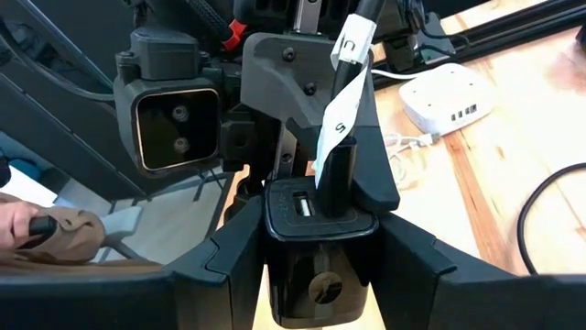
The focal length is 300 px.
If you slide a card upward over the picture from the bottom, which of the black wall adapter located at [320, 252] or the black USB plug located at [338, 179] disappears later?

The black USB plug.

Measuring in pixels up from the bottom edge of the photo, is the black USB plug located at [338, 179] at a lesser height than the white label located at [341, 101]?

Yes.

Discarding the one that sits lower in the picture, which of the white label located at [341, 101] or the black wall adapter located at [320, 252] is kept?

The white label.

